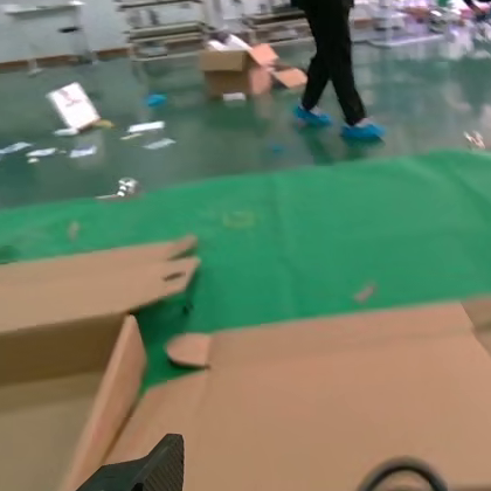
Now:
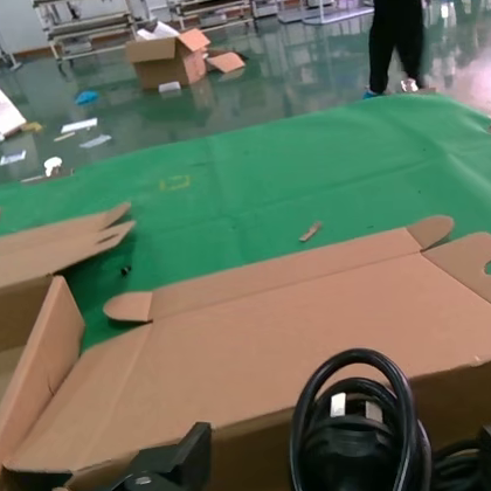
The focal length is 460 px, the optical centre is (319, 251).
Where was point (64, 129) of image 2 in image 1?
[132, 128]
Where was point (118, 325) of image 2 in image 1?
[178, 367]
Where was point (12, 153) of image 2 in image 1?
[82, 147]
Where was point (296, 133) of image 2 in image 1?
[358, 180]
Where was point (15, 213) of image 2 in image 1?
[90, 231]
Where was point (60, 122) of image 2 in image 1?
[129, 121]
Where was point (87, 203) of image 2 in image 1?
[155, 230]
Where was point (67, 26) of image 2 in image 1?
[146, 30]
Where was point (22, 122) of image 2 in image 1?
[95, 118]
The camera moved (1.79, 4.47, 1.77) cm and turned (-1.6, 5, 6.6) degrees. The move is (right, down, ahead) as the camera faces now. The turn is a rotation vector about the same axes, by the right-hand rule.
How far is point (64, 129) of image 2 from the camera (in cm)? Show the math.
Same point in image 1: (132, 128)
Lens distortion: small
Corrected for the turn = (132, 128) rotated by (1.6, -5, -6.6) degrees = (67, 135)
Parallax in y = 135 − 129 = 6 px, too small to triangulate
Estimated depth ≈ 346.1 cm
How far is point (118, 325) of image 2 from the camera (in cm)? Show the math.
Same point in image 1: (178, 367)
Lens distortion: small
Corrected for the turn = (178, 367) rotated by (1.6, -5, -6.6) degrees = (148, 375)
Parallax in y = 375 − 325 = 50 px
Pixels from centre = 375 − 251 = 124 px
Depth = (focal length × move down − pixels from centre × move ahead) / parallax = (460 × 4.47 − 124 × 1.77) / 50 = (2056.2 − 219.48) / 50 = 1836.72 / 50 = 36.7 cm
